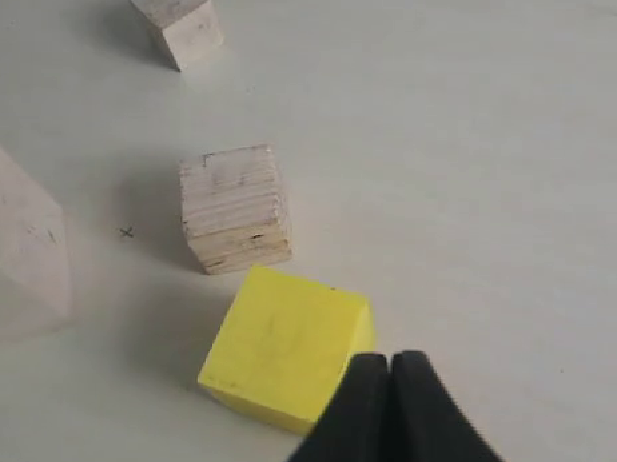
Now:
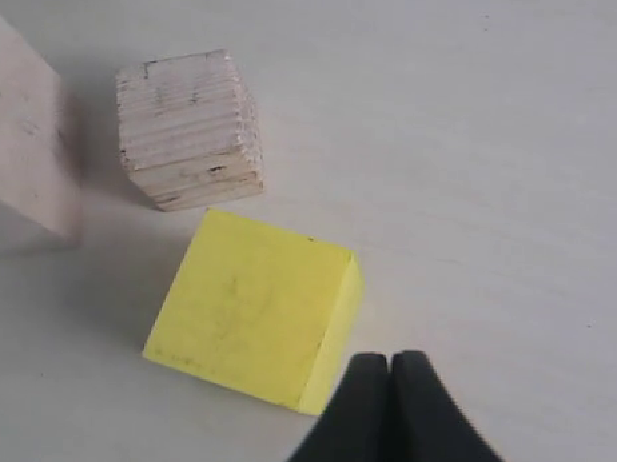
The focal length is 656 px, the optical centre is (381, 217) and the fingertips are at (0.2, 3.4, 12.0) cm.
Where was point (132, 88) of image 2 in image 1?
[193, 174]
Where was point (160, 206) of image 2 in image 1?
[208, 270]
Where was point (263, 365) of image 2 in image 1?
[294, 387]
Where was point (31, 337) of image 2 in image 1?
[96, 380]
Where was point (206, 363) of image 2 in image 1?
[248, 387]
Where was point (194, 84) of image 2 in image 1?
[242, 170]
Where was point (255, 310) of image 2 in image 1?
[288, 344]
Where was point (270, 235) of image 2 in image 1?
[300, 284]
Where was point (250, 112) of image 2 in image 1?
[282, 194]
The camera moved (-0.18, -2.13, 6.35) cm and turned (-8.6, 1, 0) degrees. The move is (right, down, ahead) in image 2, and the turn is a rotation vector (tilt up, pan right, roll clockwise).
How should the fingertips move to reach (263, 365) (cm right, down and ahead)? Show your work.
In image 1: (294, 387)
Lens distortion: small
Without the rotation = (294, 387) rotated by (8.6, -1, 0) degrees = (285, 285)
Parallax in y = 285 - 365 = -80 px
Pixels from centre = 285 - 217 = 68 px
Depth = (focal length × move down - pixels from centre × move ahead) / parallax = (656 × (-2.13) - 68 × 6.35) / (-80) = (-1397.28 - 431.8) / (-80) = -1829.08 / (-80) = 22.9 cm
Right of the camera = (x - centre x) × depth / focal length = (263 - 381) × 22.9 / 656 = -4.1 cm
Down from the camera = (y - centre y) × depth / focal length = (365 - 217) × 22.9 / 656 = 5.2 cm
From the fingertips = (right, down, depth) - fingertips = (-4.1, 5.2, 22.9) - (0.2, 3.4, 12.0) = (-4.3, 1.8, 10.9) cm
Between the fingers? no
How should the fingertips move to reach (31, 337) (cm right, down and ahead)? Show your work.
In image 1: (96, 380)
Lens distortion: small
Without the rotation = (96, 380) rotated by (8.6, -1, 0) degrees = (90, 279)
Parallax in x = 90 - 31 = 59 px
Pixels from centre = 90 - 381 = -291 px
Depth = (focal length × move right - pixels from centre × move ahead) / parallax = (656 × (-0.18) - (-291) × 6.35) / 59 = (-118.08 - (-1847.85)) / 59 = 1729.77 / 59 = 29.3 cm
Right of the camera ≈ -15.4 cm
Down from the camera ≈ 5.3 cm
From the fingertips = (right, down, depth) - fingertips = (-15.4, 5.3, 29.3) - (0.2, 3.4, 12.0) = (-15.6, 1.9, 17.3) cm
Between the fingers? no
